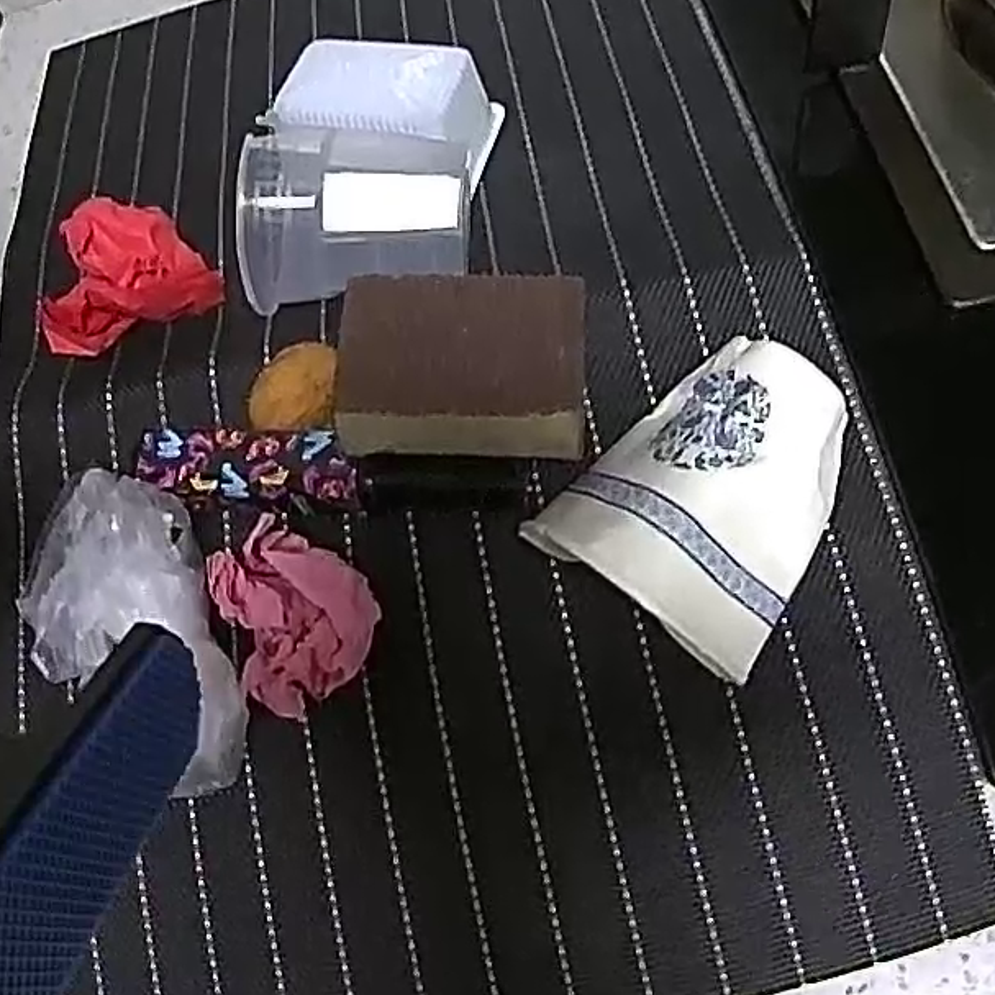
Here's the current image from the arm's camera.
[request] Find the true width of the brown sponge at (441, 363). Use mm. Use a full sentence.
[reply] The span of the brown sponge at (441, 363) from edge to edge is 68 millimeters.
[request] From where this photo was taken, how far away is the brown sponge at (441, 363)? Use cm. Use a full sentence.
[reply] The z-distance from the camera to the brown sponge at (441, 363) is 27.8 centimeters.
